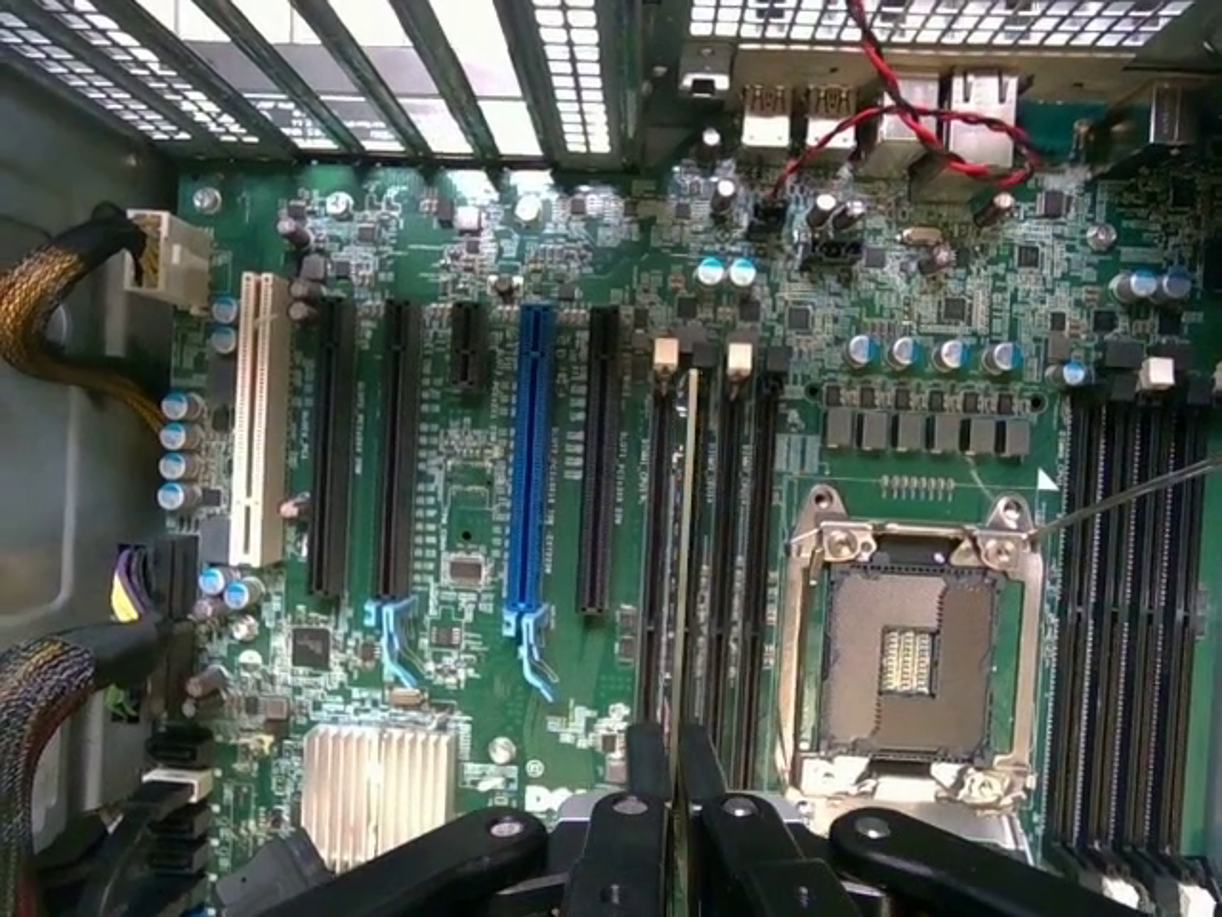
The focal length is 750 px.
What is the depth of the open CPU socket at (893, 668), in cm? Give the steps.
Real size: about 7.9 cm
Edges: (779, 661), (1040, 677)
Apparent size = sqrt((1040 - 779)^2 + (677 - 661)^2) = 261 px
Distance from the camera = focal length * real size / apparent size = 750 * 7.9 / 261 = 22.7 cm
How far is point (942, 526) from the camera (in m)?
0.223
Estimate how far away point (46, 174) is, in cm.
19.2
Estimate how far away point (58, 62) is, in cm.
17.5
